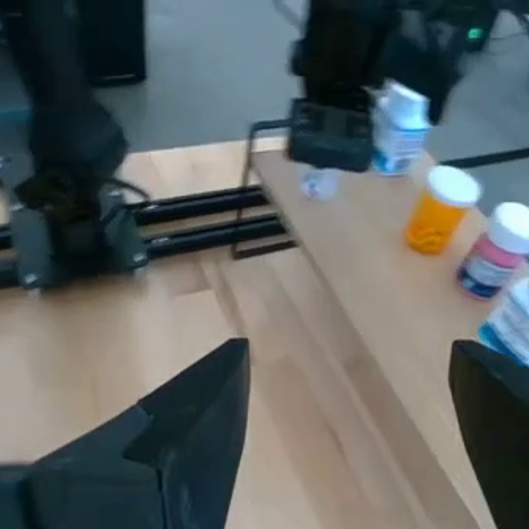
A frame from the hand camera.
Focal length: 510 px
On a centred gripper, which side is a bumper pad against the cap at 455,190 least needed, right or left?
left
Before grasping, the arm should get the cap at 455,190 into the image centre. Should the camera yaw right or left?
right
